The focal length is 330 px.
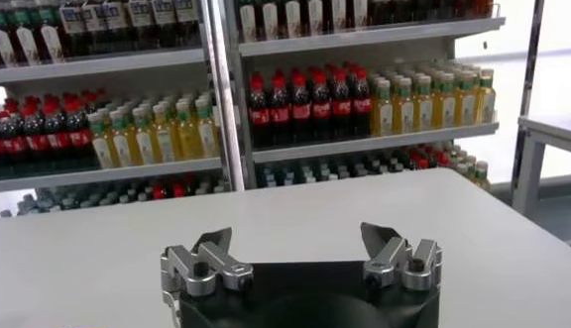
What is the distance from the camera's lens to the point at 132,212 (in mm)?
624

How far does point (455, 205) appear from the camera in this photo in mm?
533

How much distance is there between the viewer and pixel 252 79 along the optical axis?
45.81 inches

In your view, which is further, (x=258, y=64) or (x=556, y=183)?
(x=556, y=183)

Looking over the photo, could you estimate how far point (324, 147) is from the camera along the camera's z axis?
1130 mm

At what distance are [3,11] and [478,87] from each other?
156.3cm

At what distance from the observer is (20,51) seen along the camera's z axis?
1.06 metres

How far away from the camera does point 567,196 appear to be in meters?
2.00

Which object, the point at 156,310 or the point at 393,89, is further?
the point at 393,89

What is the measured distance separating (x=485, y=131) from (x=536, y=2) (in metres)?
0.41

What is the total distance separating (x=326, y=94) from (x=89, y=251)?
831 millimetres

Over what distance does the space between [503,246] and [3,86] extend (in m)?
1.79

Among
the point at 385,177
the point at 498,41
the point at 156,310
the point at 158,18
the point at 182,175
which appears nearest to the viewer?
the point at 156,310

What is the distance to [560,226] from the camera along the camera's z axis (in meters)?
1.73

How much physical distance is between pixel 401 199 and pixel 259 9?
2.633 feet

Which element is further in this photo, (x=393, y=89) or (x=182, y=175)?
(x=182, y=175)

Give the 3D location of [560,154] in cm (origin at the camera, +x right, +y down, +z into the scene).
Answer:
(166.8, -6.0, 195.0)

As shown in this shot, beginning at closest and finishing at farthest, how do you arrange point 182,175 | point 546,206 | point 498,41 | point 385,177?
point 385,177
point 182,175
point 498,41
point 546,206

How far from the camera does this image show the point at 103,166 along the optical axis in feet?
3.74

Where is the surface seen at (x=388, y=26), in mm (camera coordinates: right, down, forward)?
(338, -454, 1072)

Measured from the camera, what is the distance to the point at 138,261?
18.80 inches

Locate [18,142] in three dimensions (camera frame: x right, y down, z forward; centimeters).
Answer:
(-89.3, -7.3, 110.1)

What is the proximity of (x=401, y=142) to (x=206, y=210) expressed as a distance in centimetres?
78.3
